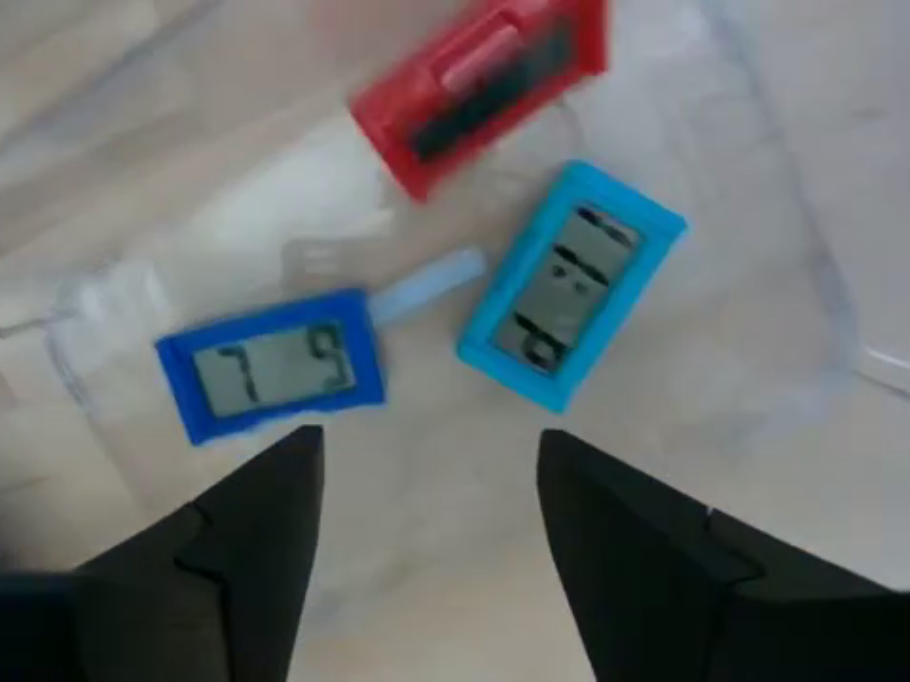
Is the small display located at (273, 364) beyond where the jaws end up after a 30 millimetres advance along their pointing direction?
Yes
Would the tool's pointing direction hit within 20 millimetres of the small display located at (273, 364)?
No
